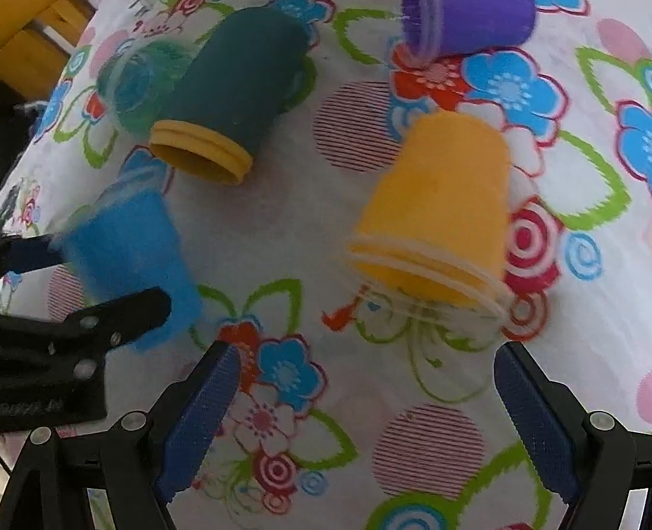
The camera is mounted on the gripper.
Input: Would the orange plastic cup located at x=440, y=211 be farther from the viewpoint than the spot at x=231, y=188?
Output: No.
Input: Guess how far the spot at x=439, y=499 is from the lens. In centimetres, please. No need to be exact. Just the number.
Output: 16
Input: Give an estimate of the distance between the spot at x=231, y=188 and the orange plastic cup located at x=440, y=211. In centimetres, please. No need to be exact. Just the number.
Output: 14
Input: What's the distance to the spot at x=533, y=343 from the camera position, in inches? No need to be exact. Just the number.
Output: 6
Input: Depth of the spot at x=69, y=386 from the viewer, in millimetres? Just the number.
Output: 94
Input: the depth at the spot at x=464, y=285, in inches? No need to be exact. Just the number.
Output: 4
